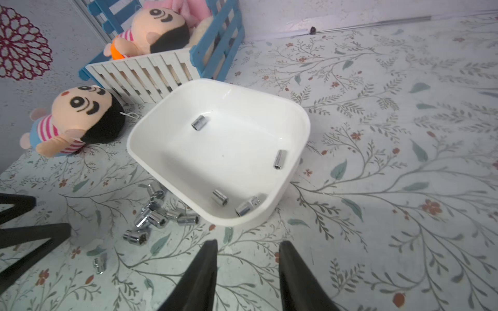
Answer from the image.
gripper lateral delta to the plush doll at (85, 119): left 299mm
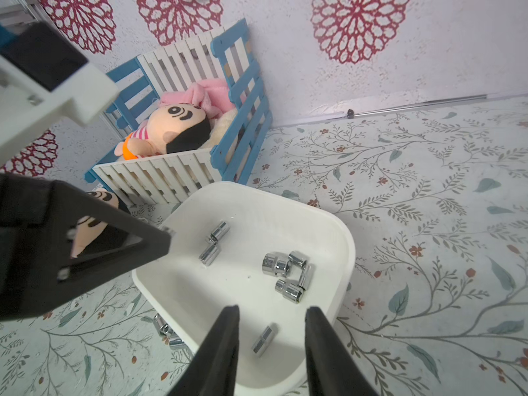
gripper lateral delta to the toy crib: left 208mm
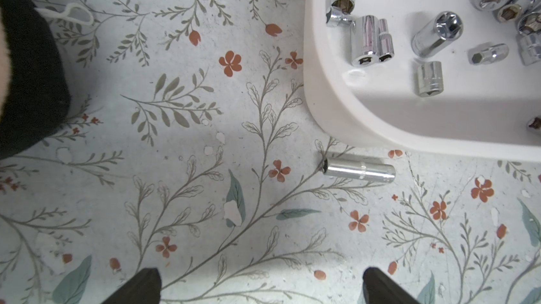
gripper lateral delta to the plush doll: left 108mm
